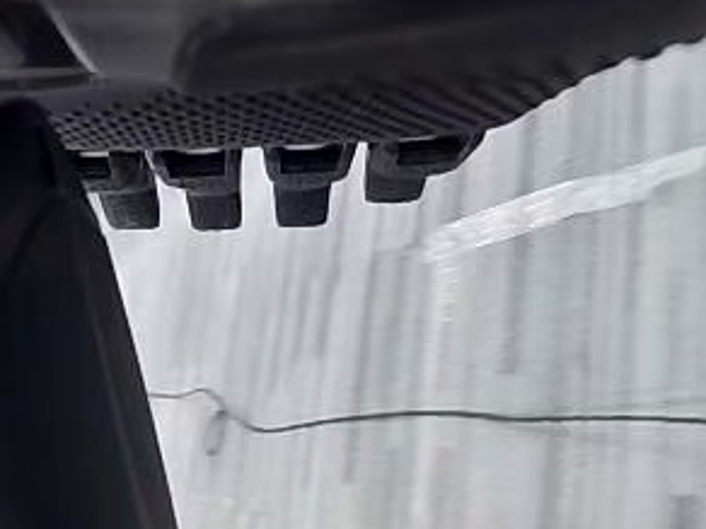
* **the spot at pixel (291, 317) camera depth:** 147.9 cm
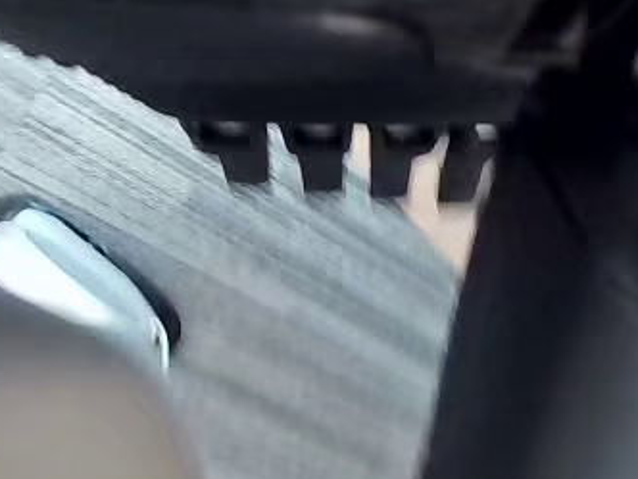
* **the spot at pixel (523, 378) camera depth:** 4.2 cm
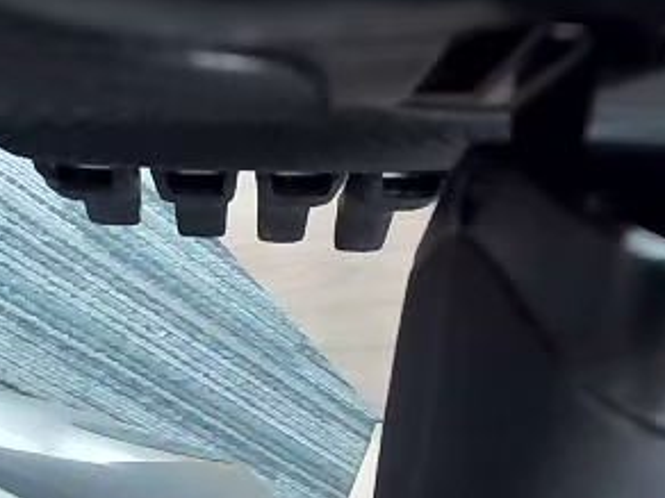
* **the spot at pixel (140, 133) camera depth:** 7.1 cm
